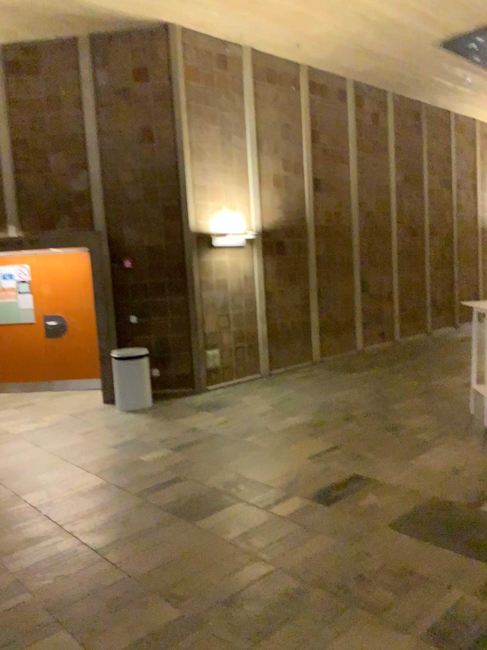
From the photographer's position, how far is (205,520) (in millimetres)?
3506

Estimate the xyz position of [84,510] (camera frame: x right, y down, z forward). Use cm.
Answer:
(-111, 134, 375)

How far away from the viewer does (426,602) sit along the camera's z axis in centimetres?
256

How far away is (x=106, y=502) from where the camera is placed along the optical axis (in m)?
3.85

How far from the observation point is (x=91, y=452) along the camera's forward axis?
191 inches

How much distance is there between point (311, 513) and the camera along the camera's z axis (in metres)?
3.53

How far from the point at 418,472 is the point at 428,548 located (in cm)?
107

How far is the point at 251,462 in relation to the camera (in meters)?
4.50

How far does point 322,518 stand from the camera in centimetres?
345

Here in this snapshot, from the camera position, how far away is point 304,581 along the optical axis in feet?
9.11

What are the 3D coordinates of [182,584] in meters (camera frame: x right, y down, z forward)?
(-0.31, 1.40, 2.84)

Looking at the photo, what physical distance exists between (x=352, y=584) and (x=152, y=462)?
2267 mm

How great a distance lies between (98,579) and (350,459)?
7.38ft

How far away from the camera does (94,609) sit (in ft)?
8.80

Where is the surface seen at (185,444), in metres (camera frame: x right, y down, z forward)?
(-0.53, 1.17, 4.99)
